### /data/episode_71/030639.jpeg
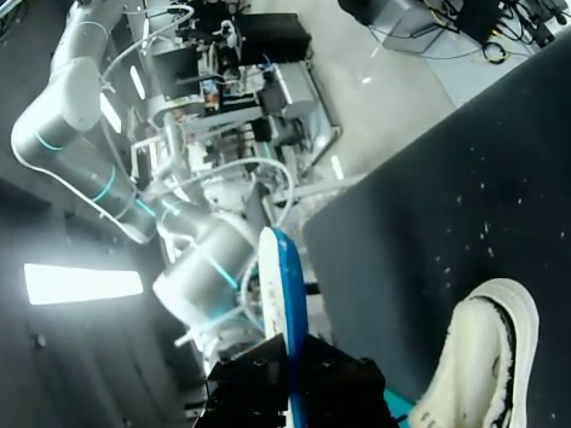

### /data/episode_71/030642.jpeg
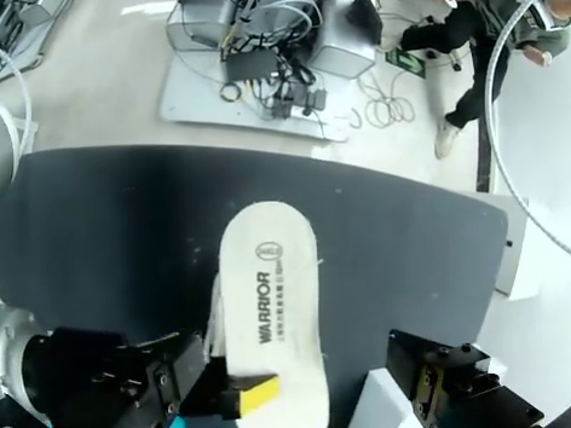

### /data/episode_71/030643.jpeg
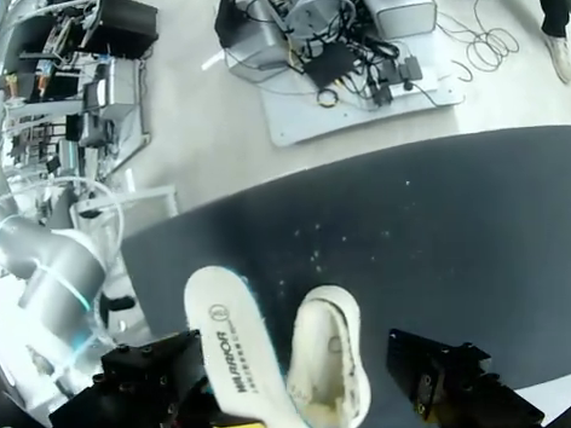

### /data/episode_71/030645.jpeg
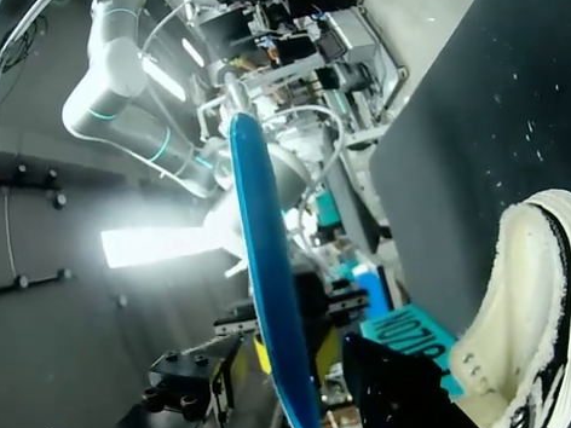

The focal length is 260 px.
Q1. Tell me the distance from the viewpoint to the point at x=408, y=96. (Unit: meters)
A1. 1.519 m

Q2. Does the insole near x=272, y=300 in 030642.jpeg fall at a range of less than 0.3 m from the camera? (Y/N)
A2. Y

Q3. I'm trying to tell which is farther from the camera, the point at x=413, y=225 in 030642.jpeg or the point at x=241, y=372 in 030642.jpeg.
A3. The point at x=413, y=225 in 030642.jpeg

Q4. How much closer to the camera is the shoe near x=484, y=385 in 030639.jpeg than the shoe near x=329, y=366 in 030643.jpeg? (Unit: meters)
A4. 0.160 m

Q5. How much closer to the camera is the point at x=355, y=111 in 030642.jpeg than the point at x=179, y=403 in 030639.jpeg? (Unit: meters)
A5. 2.260 m

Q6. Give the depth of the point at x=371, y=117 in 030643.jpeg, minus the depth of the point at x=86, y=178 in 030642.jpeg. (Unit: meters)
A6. 0.566 m

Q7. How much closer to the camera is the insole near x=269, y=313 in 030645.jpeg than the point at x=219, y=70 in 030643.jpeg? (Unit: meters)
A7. 1.127 m

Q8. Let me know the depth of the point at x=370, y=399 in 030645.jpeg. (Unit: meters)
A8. 0.066 m

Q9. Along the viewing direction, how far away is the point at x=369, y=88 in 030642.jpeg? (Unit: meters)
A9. 1.125 m

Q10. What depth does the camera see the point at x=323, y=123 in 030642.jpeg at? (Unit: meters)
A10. 1.007 m

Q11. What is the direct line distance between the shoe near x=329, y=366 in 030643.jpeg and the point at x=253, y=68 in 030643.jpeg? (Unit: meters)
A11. 0.987 m

